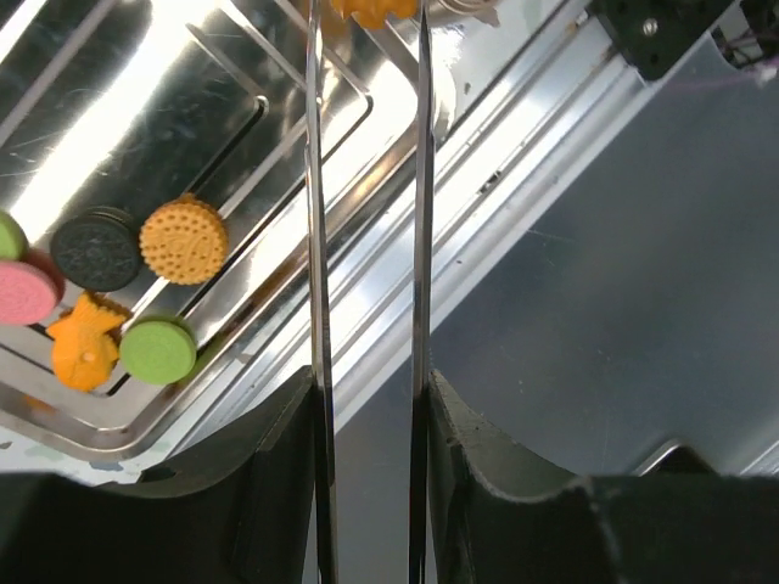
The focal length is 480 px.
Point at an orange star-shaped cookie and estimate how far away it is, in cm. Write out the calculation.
Pixel: (85, 353)
Edges: (61, 381), (105, 305)
Size in the image = sqrt((105 - 61)^2 + (381 - 305)^2) = 88 px
Actual size ≈ 5.3 cm
Depth = focal length * actual size / size in the image = 480 * 5.3 / 88 = 28.9 cm
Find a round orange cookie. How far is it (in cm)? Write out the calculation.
Pixel: (185, 234)
Edges: (144, 260), (223, 226)
Size in the image = sqrt((223 - 144)^2 + (260 - 226)^2) = 86 px
Actual size ≈ 4.9 cm
Depth = focal length * actual size / size in the image = 480 * 4.9 / 86 = 27.3 cm
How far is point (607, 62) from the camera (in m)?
0.304
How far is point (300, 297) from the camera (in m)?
0.320
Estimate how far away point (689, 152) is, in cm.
34.3
